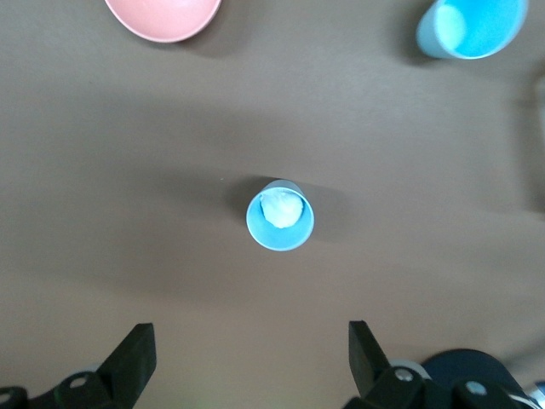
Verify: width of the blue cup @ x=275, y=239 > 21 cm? No.
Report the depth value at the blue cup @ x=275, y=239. 40.8 cm.
